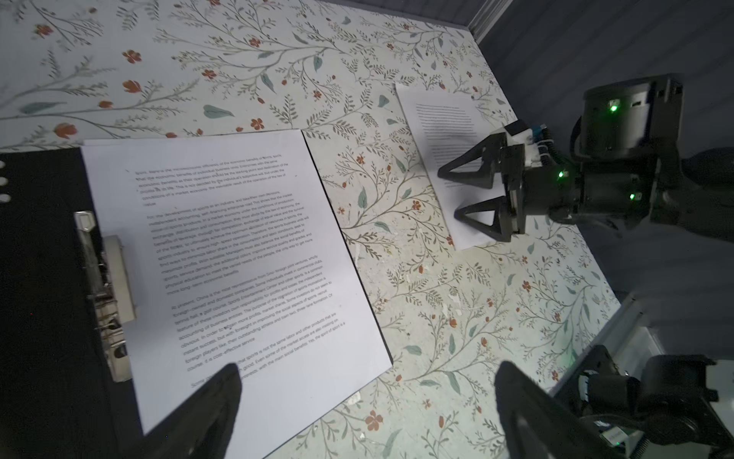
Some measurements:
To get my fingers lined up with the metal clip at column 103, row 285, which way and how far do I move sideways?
Left 21.3 centimeters
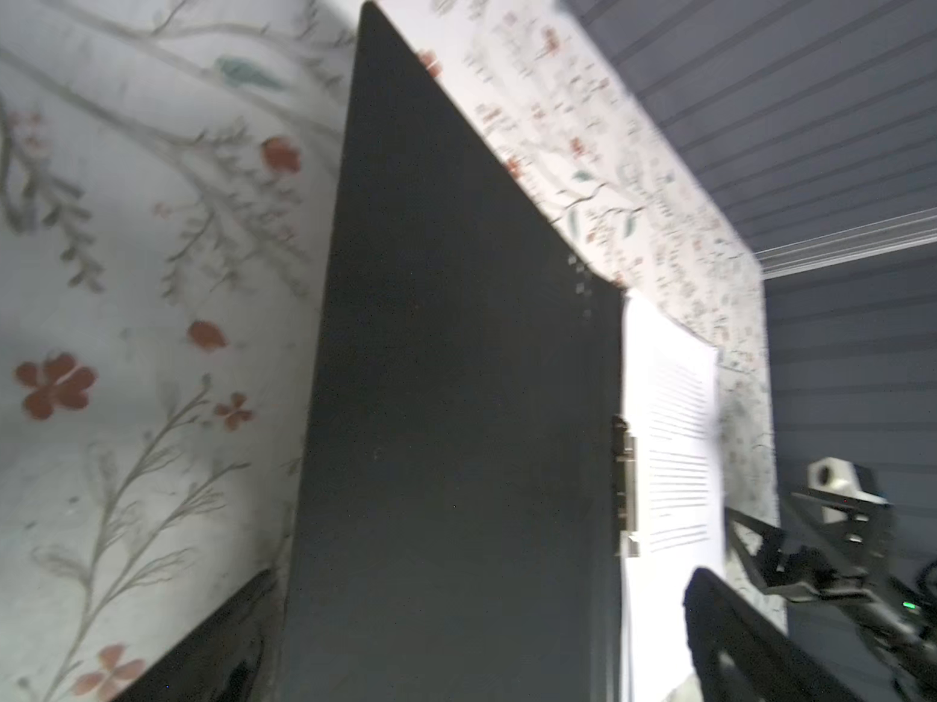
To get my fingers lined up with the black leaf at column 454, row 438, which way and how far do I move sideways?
Left 1.1 centimeters
